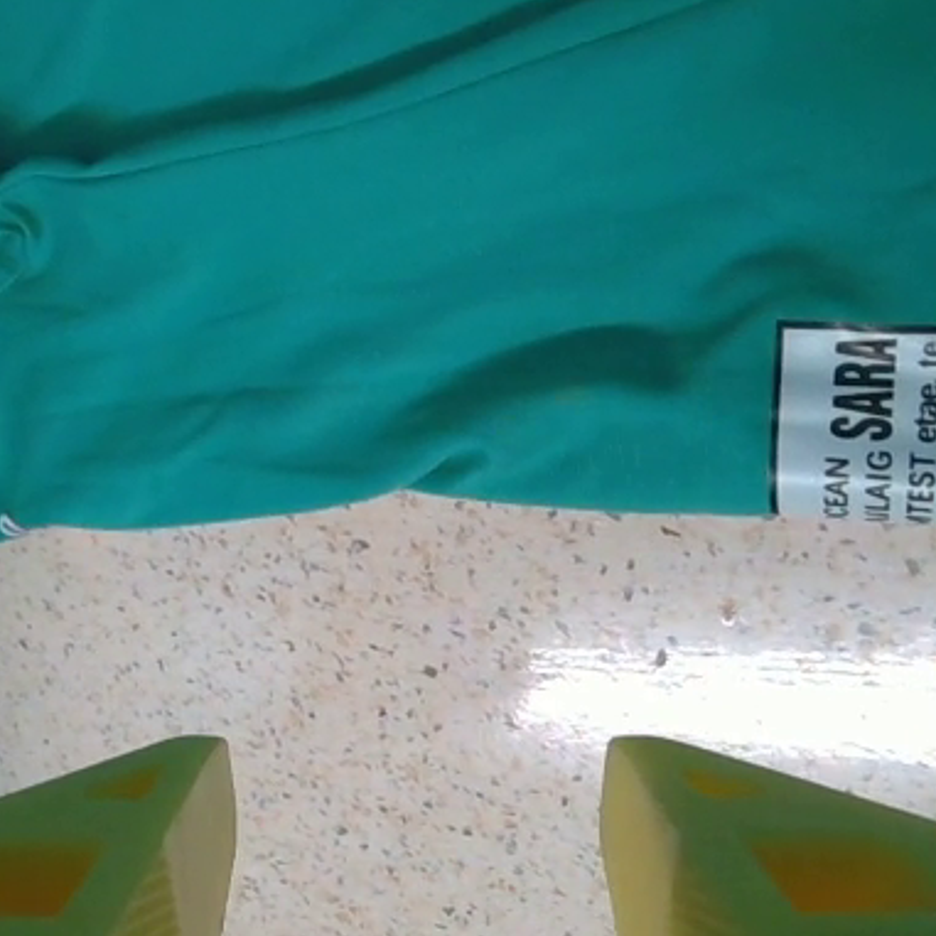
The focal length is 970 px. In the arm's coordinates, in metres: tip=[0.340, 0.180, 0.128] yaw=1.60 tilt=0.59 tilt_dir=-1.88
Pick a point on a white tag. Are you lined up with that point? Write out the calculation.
White tag: pixel (890, 421)
Spot straight below the gripper: (718, 475)
Error right in the picture ~ 0.026 m
Error up in the picture ~ 0.012 m
Picture right, in the arm's axes = (cos(yaw), sin(yaw)) = (cos(1.60), sin(1.60)) = (-0.029, 1.000)
Picture up, in the arm's axes = (-sin(yaw), cos(yaw)) = (-1.000, -0.029)
Move = error right * picture right + error up * picture up = 0.026 * (-0.029, 1.000) + 0.012 * (-1.000, -0.029) = (-0.013, 0.026) m
Target = tip + move = (0.340, 0.180) + (-0.013, 0.026) = (0.327, 0.206) m
Length of the move = sqrt((-0.013)**2 + 0.026**2) = 0.029 m
Lined up (within 0.02 m)? 0.029 >= 0.02, so no
